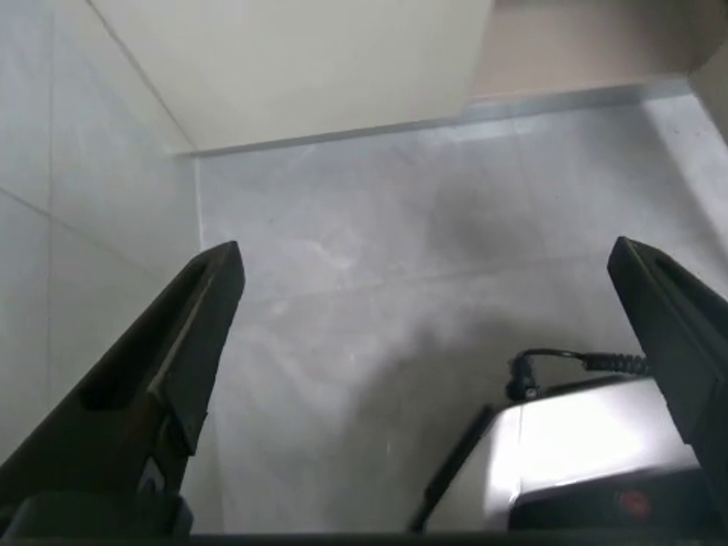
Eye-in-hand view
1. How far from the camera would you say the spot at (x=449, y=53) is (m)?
0.621 meters.
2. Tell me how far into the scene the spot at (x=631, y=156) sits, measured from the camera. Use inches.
33.7 inches.
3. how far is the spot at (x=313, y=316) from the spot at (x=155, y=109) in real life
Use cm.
37.0 centimeters.
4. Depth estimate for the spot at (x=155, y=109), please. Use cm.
62.2 centimeters.
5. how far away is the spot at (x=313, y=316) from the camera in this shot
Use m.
0.801 meters.
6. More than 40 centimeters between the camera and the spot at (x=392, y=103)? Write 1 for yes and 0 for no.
1
